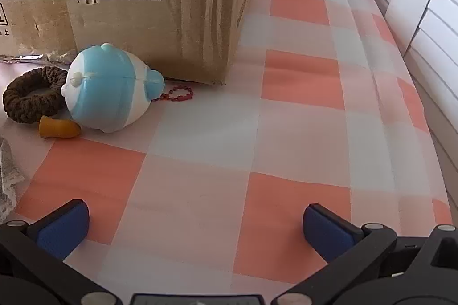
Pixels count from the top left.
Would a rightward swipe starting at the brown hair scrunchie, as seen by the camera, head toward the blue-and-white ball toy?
yes
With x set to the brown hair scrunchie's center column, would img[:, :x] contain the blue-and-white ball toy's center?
no
